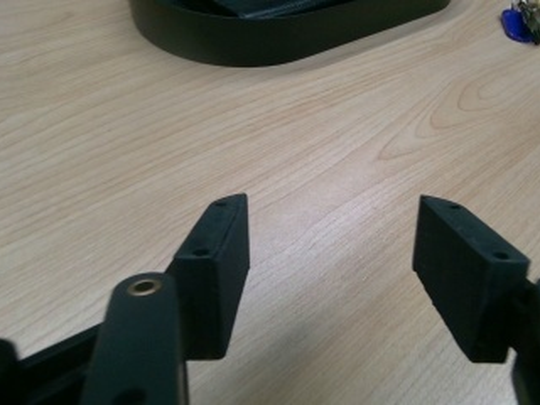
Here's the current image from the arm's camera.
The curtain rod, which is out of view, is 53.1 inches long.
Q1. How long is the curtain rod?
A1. 53.1 inches

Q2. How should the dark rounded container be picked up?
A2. Grip it gently by its raised rim and keep it level so nothing inside falls out.

Q3. How far away from the viewer does the surface at (172, 321) sit?
A3. 2.3 in

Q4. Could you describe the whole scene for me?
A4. A black two-fingered gripper is held open above a light wood-grain surface. Part of a black, rounded tray-like container shows at the top edge, with something dark inside it. A small blue object with metallic bits sits in the top right corner.

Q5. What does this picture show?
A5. It shows an open black gripper over a pale wooden surface, with a dark rounded container and a small blue item at the edges of the view.

Q6. How far is the surface at (164, 262) away from the surface at (464, 21)?
A6. 12.2 in

